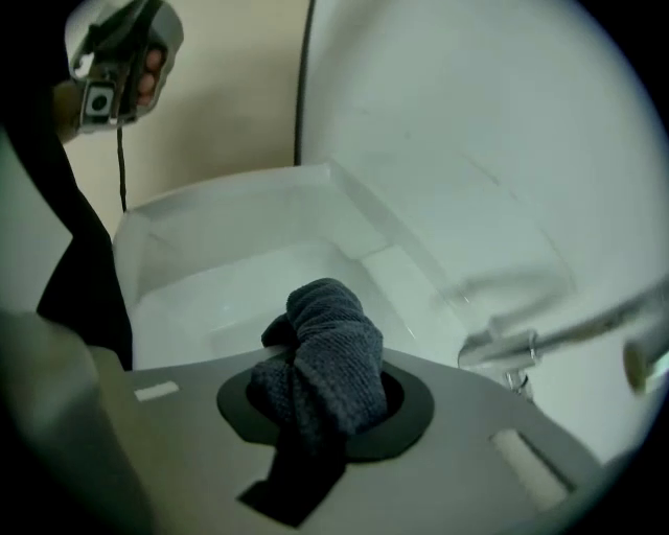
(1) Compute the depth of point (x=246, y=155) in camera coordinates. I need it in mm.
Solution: approximately 467mm
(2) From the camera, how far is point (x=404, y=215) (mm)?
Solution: approximately 268mm
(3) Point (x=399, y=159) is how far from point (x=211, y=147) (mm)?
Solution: approximately 589mm
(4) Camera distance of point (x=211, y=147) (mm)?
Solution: approximately 387mm
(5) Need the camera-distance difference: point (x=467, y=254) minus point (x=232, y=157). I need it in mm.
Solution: approximately -257mm
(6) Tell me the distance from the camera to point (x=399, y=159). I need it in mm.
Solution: approximately 233mm
